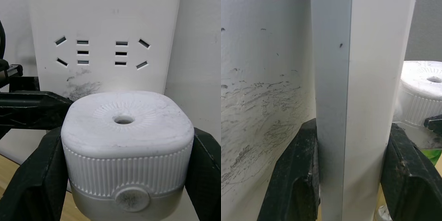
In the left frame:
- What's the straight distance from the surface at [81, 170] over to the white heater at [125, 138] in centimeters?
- 2.1 centimeters
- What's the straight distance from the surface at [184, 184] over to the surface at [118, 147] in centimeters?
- 4.0 centimeters
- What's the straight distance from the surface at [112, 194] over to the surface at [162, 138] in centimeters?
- 2.9 centimeters
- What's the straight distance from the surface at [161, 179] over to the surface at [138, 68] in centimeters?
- 7.1 centimeters
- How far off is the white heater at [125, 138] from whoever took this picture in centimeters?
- 6.6 centimeters
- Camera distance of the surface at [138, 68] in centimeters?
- 11.5 centimeters
